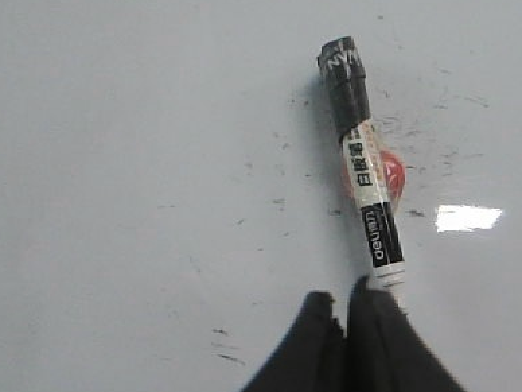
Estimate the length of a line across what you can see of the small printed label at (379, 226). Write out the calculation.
Actual span ~ 2.8 cm
Edges: (374, 204), (388, 264)
Apparent span = sqrt((388 - 374)**2 + (264 - 204)**2) = 62 px
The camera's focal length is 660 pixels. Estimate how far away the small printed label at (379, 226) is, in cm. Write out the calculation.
Depth = focal length * actual span / apparent span = 660 * 2.8 / 62 = 29.8 cm
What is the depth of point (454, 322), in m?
0.32
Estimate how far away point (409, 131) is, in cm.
32.6
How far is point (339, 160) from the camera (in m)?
0.33
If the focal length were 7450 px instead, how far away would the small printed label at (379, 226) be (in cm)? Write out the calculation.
Depth = focal length * actual span / apparent span = 7450 * 2.8 / 62 = 336.5 cm
